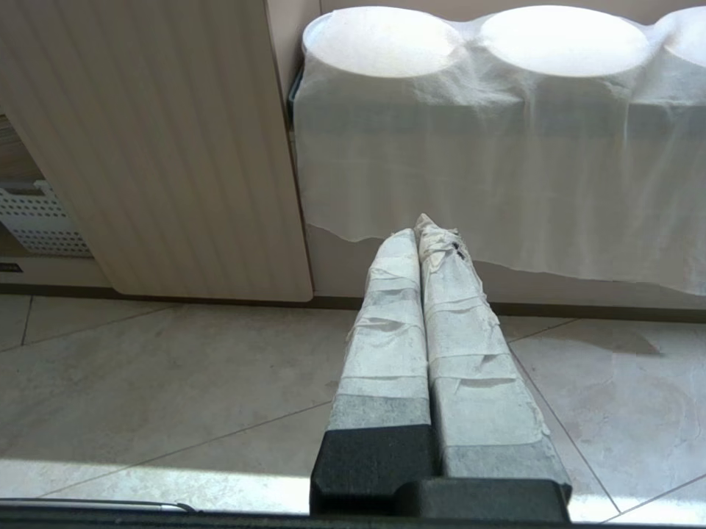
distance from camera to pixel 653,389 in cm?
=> Roughly 77.7cm.
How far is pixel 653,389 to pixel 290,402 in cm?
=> Straight line: 62.8cm.
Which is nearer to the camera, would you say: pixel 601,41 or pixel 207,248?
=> Pixel 601,41.
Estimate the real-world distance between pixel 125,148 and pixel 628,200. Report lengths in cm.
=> Estimated: 74.6cm.
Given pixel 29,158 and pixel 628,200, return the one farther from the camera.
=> Pixel 29,158 is further away.
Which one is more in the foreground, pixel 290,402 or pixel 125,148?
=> Looks like pixel 125,148.
